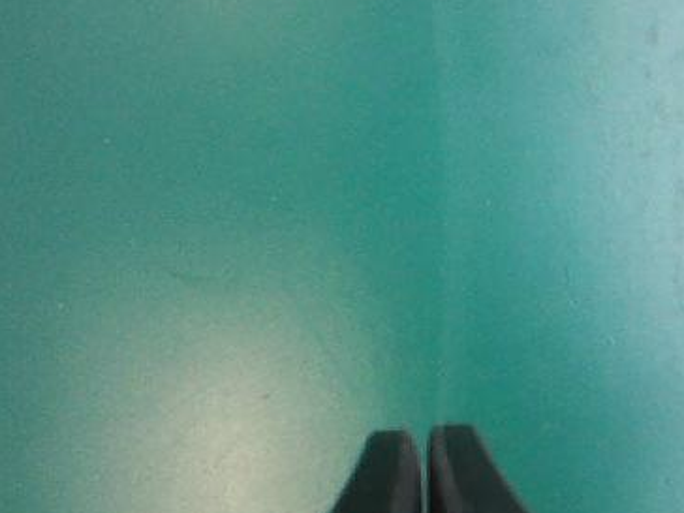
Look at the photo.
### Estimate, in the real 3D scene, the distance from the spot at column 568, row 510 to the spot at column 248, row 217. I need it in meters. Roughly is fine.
0.13 m

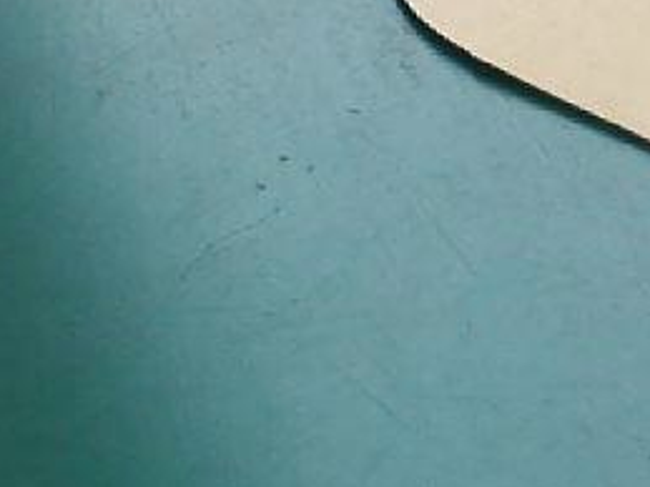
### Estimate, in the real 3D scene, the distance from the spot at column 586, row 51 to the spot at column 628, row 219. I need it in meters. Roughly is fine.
0.08 m

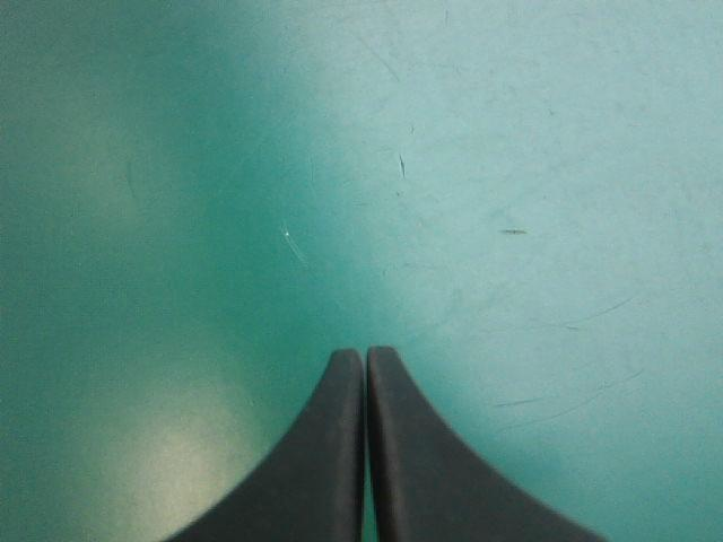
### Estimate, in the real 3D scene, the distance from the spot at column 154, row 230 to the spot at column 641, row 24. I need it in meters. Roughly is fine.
0.21 m

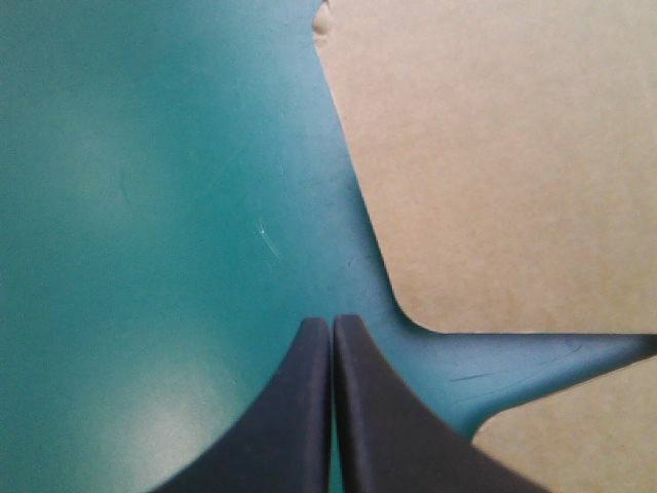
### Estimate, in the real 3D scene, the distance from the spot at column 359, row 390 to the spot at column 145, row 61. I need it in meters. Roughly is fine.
0.22 m

